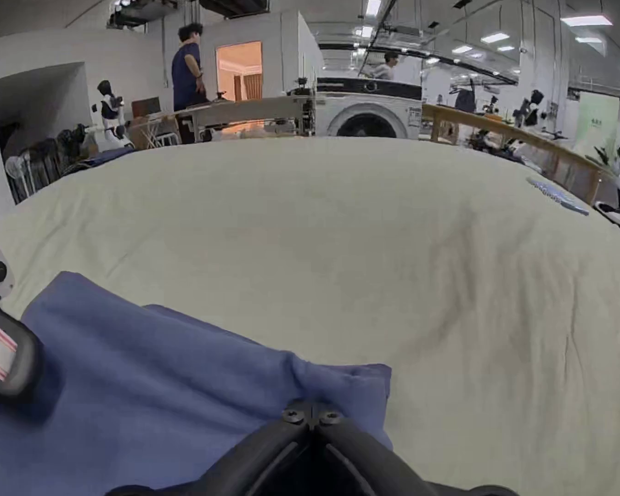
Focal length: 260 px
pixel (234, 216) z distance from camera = 29.7 centimeters
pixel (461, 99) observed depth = 156.3 centimeters
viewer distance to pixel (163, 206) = 34.5 centimeters
